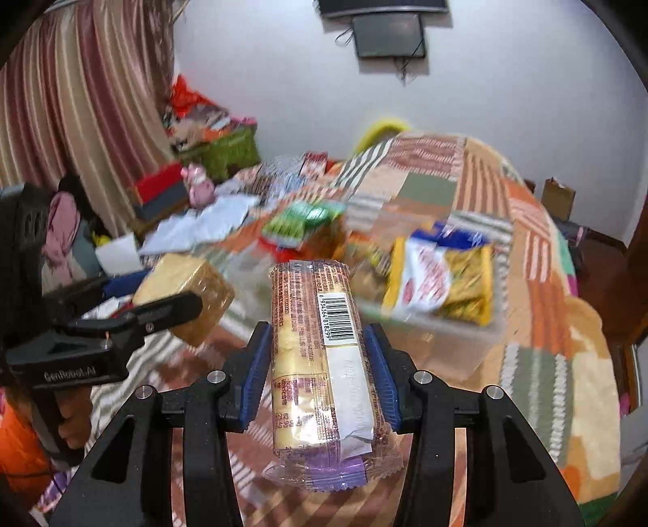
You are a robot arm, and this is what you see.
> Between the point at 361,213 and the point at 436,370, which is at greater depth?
the point at 361,213
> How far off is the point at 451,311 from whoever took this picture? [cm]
16.6cm
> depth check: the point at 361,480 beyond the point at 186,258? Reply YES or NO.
NO
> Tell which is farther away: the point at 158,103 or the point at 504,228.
the point at 158,103
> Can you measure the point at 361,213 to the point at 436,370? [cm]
30.5cm
